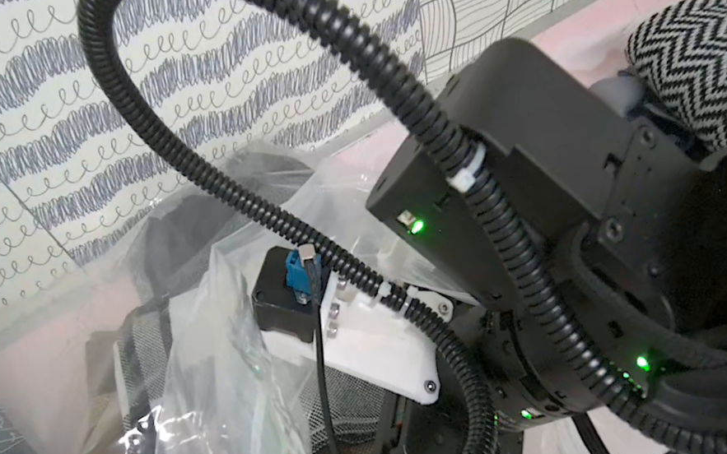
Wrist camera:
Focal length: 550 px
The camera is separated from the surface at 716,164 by 7.5 in.
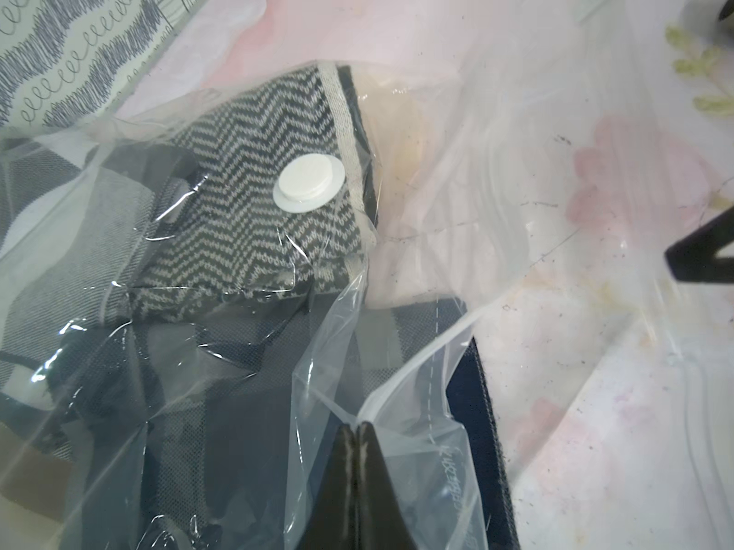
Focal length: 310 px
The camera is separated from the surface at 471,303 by 9.9 in.
